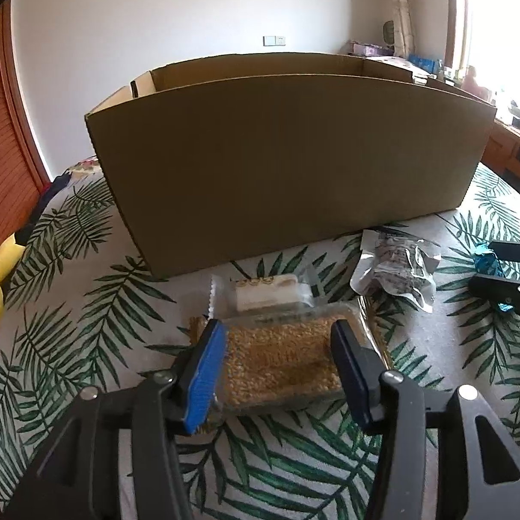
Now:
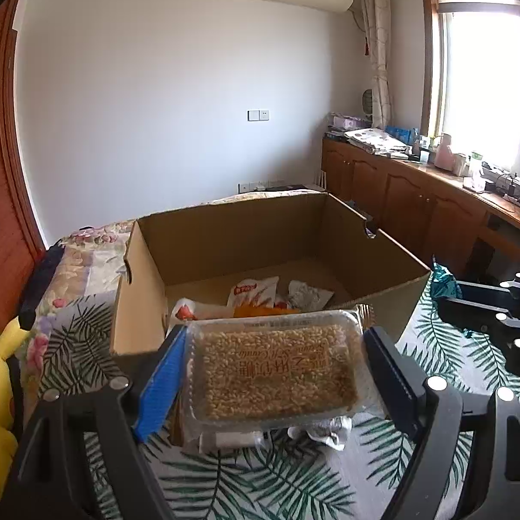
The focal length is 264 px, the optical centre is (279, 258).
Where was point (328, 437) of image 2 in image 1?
[411, 296]
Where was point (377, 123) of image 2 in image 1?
[400, 52]
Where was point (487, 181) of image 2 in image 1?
[514, 117]
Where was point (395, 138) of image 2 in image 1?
[418, 67]
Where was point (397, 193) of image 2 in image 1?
hidden
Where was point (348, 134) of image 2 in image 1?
[369, 59]
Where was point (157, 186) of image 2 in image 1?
hidden
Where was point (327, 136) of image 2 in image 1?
hidden
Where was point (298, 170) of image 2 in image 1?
hidden
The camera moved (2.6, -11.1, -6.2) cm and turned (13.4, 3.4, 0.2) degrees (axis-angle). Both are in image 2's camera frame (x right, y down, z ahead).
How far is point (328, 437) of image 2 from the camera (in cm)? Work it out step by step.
Same point in image 1: (411, 296)
Lens distortion: too large to triangulate
Depth ~ 20.3 cm
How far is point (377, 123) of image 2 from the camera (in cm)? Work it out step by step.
Same point in image 1: (400, 52)
Lens distortion: too large to triangulate
Depth ~ 177.2 cm
